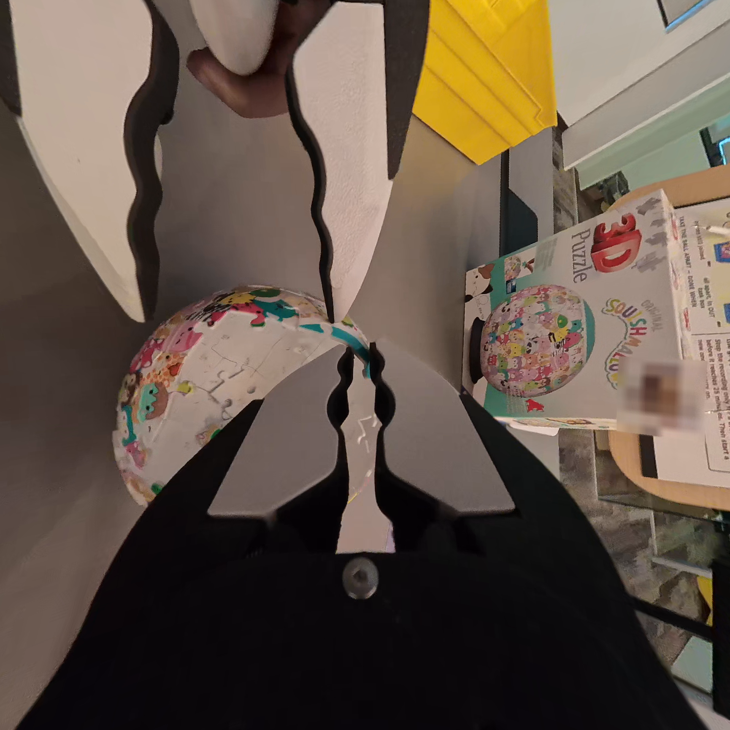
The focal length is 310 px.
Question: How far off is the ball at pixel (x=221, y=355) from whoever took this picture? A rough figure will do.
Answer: Close to 11 cm.

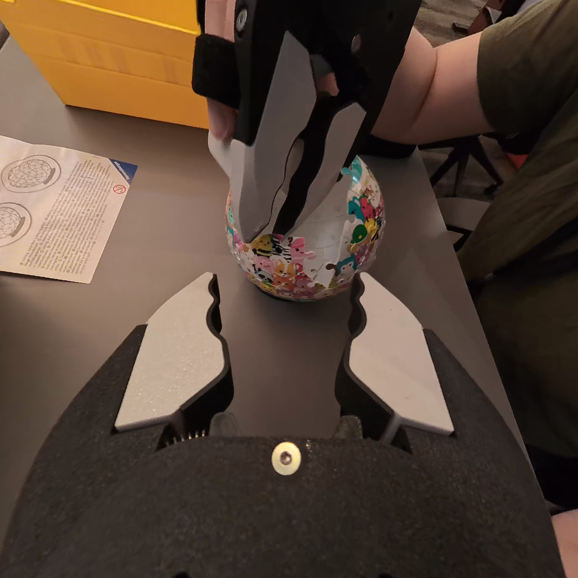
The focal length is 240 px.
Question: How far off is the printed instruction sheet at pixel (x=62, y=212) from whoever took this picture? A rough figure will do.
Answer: Close to 24 cm.

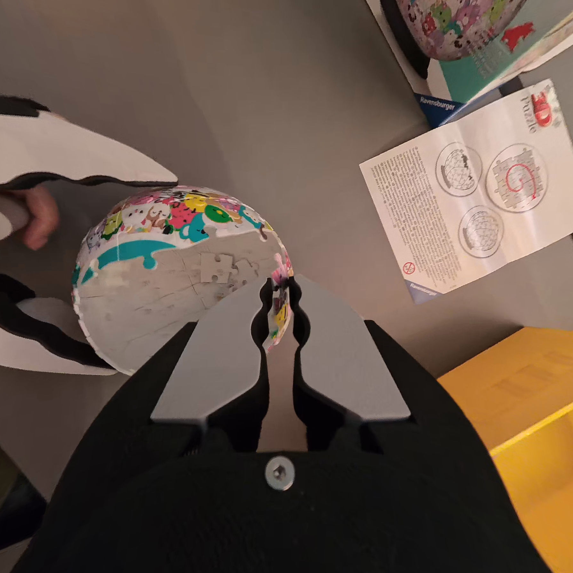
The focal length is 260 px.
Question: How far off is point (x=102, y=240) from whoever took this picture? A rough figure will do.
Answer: Close to 12 cm.

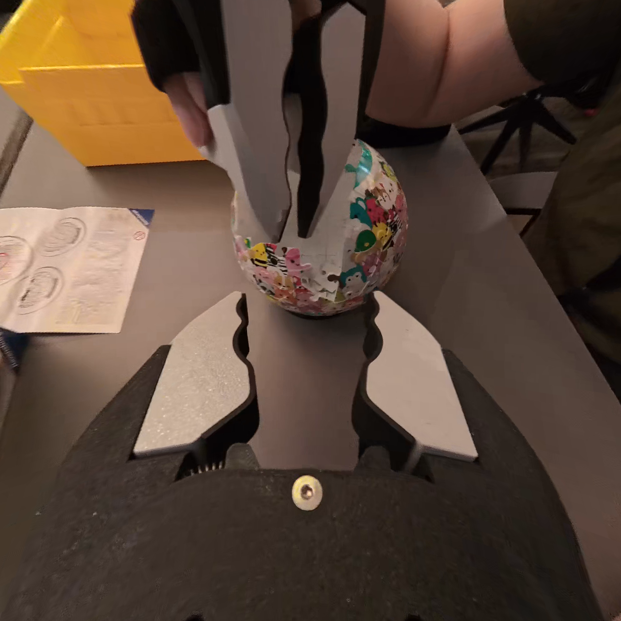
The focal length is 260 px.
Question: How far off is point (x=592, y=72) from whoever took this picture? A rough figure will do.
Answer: Close to 82 cm.

